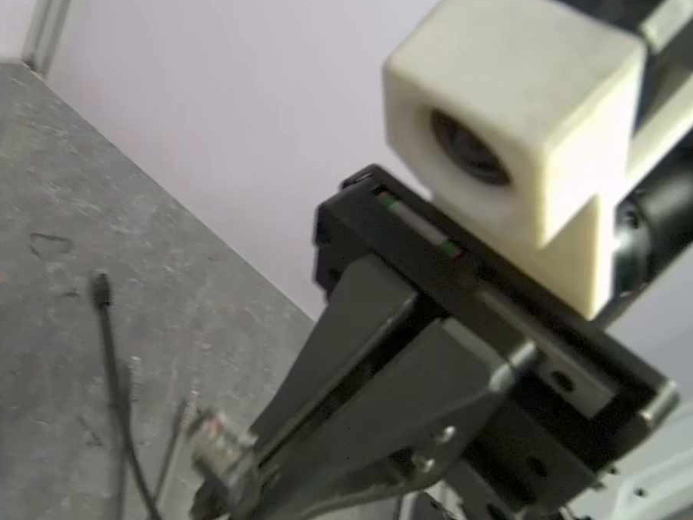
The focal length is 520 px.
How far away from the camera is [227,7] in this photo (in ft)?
2.239

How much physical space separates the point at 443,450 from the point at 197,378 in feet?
1.170

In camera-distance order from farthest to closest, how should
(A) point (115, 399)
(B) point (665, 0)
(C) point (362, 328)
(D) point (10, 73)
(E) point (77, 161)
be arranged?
1. (D) point (10, 73)
2. (E) point (77, 161)
3. (A) point (115, 399)
4. (C) point (362, 328)
5. (B) point (665, 0)

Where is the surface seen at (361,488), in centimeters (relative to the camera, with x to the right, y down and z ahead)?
(0.3, 6.3, 15.3)

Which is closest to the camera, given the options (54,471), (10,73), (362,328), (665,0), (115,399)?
(665,0)

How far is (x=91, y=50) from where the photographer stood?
2.386 feet

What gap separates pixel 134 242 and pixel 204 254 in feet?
0.316

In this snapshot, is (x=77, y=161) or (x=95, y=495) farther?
(x=77, y=161)

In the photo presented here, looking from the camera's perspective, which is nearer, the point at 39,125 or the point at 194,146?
the point at 39,125

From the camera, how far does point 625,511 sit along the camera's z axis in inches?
15.18

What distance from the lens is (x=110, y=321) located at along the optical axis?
1.438 ft

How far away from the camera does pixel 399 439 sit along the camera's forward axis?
0.420 ft

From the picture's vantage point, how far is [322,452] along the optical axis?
0.126 meters

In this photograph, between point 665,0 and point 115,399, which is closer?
point 665,0

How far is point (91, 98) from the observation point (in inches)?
29.41

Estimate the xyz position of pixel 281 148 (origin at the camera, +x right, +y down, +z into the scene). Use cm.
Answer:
(-9.4, -14.3, 71.9)

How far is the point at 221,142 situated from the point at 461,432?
0.655 meters

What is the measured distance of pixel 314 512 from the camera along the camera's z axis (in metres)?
0.143

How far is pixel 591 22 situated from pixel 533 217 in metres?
0.026

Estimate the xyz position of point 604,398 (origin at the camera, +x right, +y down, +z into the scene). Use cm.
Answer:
(5.9, 3.1, 13.9)

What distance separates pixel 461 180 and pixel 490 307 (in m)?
0.057

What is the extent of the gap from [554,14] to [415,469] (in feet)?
0.385

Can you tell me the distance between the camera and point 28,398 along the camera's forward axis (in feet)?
1.083
